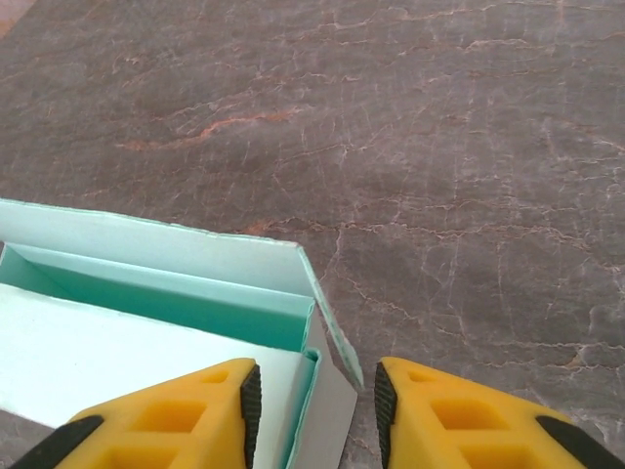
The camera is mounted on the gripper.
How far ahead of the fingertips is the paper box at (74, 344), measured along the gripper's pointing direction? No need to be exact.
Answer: 1 inch
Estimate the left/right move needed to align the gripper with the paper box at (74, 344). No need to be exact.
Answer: 3 inches left
